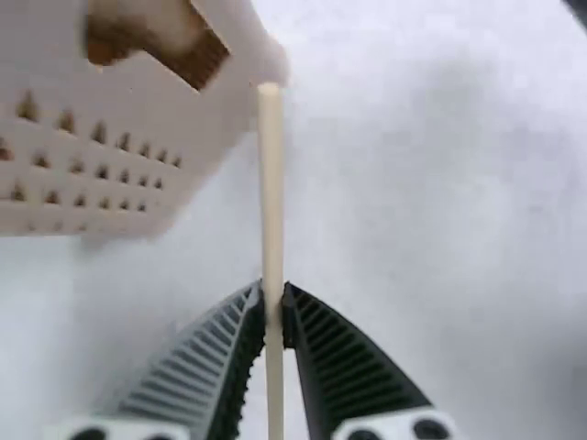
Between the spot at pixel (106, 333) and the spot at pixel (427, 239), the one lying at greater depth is the spot at pixel (106, 333).
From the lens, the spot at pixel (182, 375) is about 9.0 cm away.
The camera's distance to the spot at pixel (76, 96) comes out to 14.1 cm.
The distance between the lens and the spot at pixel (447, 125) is 22.0 cm.
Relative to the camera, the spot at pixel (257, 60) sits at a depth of 21.8 cm.
